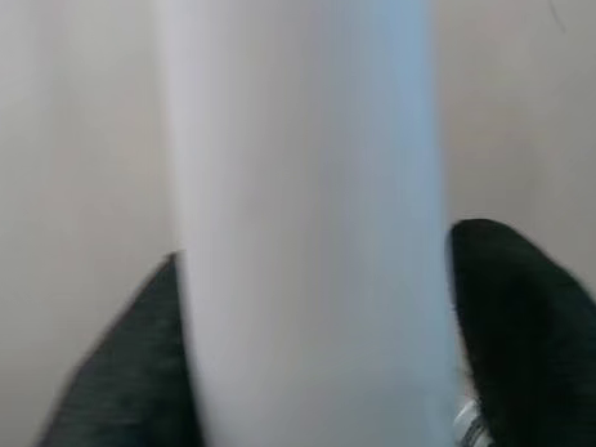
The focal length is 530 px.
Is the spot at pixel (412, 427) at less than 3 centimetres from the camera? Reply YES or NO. NO
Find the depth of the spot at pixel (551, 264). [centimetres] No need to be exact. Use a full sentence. Looking through the camera, the spot at pixel (551, 264) is about 8 centimetres away.
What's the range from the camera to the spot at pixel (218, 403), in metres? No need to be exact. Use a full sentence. The depth of the spot at pixel (218, 403) is 0.06 metres.
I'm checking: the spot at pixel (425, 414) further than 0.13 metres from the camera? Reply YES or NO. NO
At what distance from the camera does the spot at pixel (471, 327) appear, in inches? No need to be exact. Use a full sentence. In camera coordinates, the spot at pixel (471, 327) has a depth of 3 inches.
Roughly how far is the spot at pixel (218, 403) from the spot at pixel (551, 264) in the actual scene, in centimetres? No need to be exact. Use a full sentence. Going straight from the spot at pixel (218, 403) to the spot at pixel (551, 264) covers 5 centimetres.
